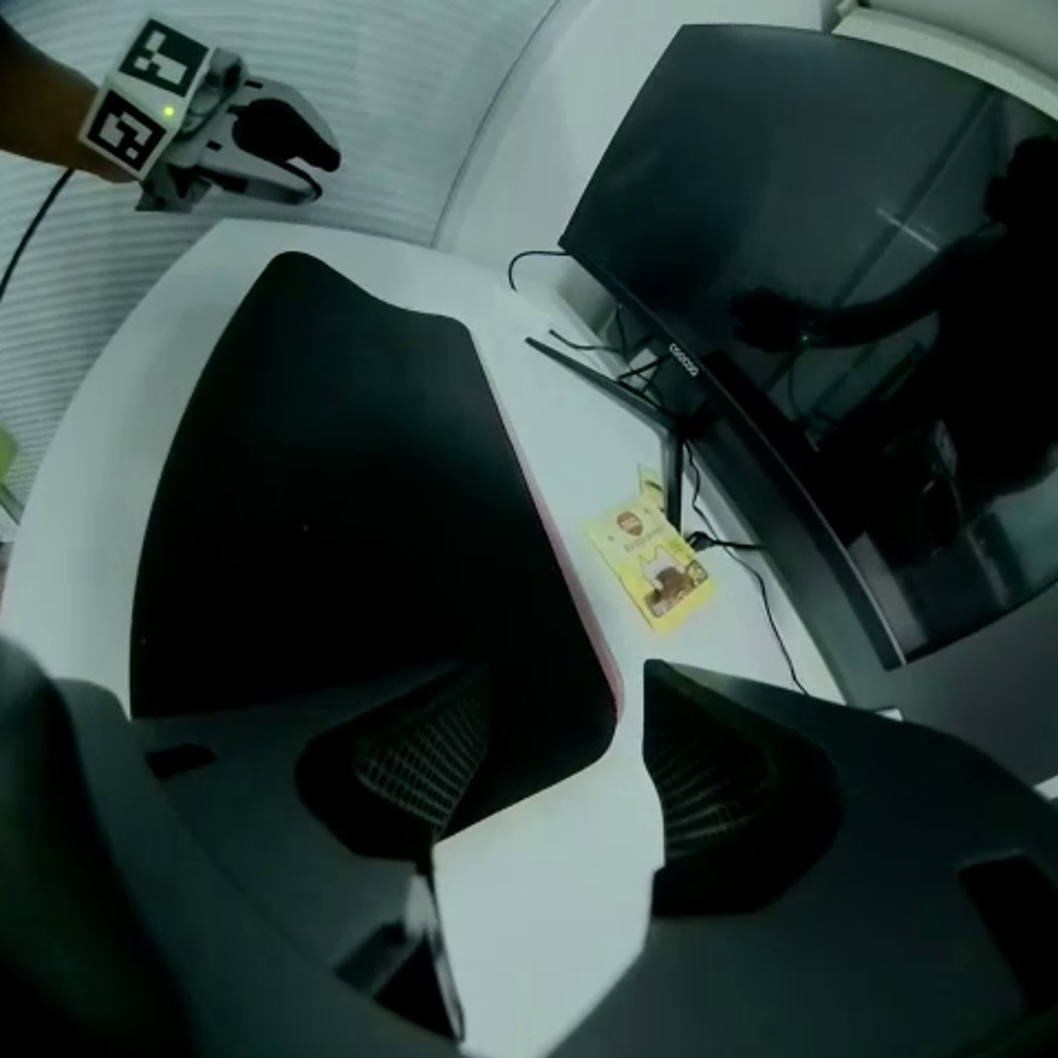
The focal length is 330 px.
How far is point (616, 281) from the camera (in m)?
0.342
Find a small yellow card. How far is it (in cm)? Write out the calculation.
Pixel: (646, 554)
Opposite edges: (616, 507), (688, 612)
Span in the image = sqrt((688 - 616)**2 + (612 - 507)**2) = 127 px
Real span ~ 9.8 cm
Distance from the camera = focal length * real span / span in the image = 330 * 9.8 / 127 = 25.5 cm
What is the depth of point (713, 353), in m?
0.263
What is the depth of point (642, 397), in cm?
41.0
